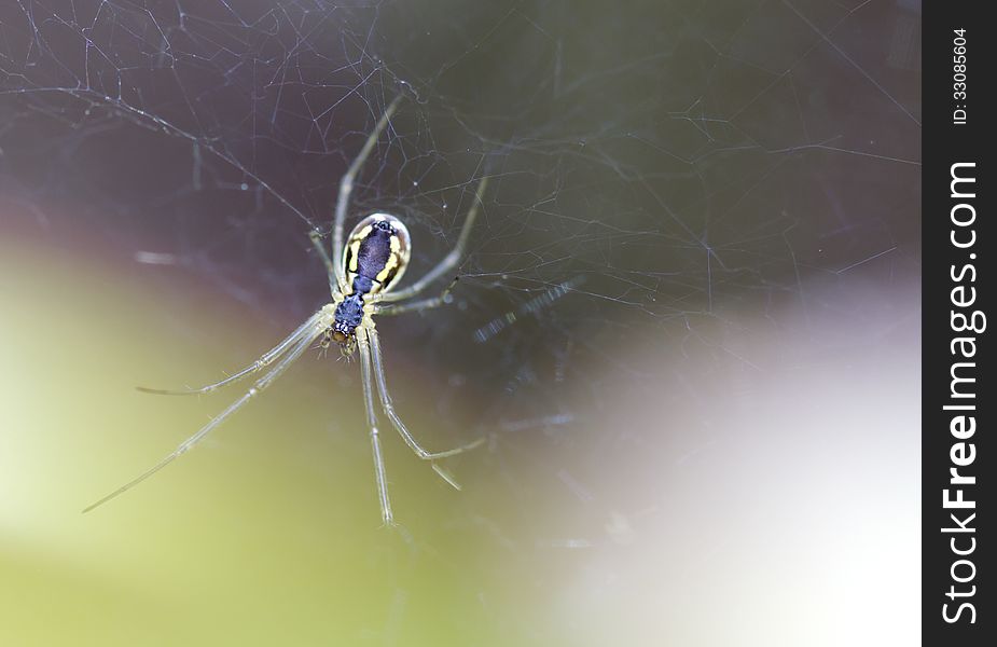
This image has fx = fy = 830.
From the lens, point <47, 64> is about 1 in away.
